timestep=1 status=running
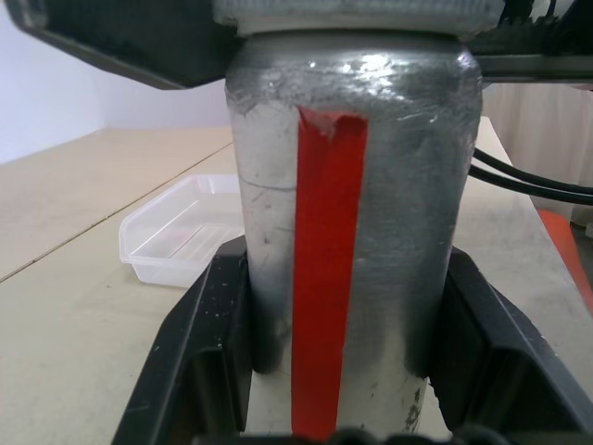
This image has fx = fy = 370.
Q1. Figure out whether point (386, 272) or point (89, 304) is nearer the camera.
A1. Point (386, 272)

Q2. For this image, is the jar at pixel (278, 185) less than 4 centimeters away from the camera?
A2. No

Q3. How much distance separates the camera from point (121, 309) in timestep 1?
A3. About 22.7 centimeters

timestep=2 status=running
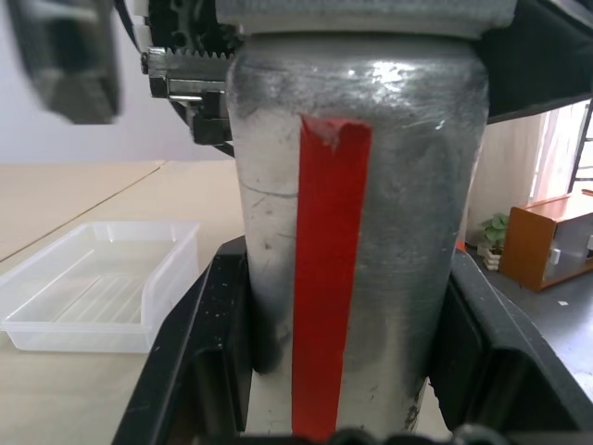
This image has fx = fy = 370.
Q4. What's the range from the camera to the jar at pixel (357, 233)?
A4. About 5.8 centimeters

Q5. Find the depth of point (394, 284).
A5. About 6.1 centimeters

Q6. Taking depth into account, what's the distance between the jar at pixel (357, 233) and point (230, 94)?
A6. About 3.2 centimeters

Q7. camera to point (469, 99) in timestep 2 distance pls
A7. About 5.7 centimeters

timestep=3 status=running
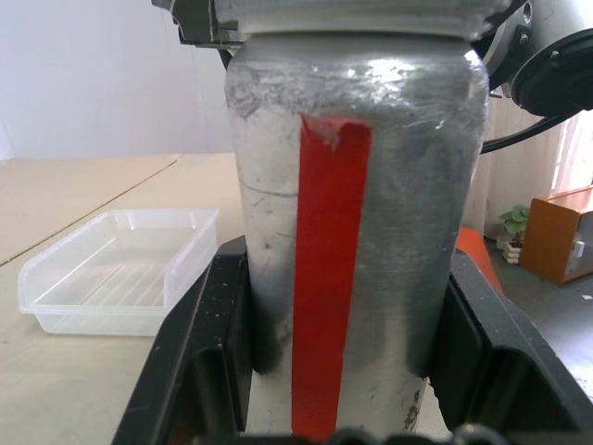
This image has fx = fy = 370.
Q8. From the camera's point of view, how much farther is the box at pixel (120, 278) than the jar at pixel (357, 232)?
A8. About 22.9 centimeters

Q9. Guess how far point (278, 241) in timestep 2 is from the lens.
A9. About 6.2 centimeters

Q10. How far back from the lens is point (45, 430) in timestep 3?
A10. About 16.4 centimeters

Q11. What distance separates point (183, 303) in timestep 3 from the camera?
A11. About 6.8 centimeters

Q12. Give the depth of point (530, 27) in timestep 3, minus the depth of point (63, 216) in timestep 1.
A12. -16.8 centimeters

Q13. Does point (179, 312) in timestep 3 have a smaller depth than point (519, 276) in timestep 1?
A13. Yes

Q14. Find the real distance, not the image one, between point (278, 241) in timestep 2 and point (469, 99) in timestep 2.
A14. About 3.8 centimeters

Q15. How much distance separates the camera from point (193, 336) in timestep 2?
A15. About 6.1 centimeters

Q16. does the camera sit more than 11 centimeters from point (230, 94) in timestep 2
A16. No

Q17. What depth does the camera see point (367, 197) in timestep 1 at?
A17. About 5.7 centimeters

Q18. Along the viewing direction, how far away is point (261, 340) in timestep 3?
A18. About 7.6 centimeters

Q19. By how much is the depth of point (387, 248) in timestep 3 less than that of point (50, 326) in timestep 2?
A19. 15.0 centimeters

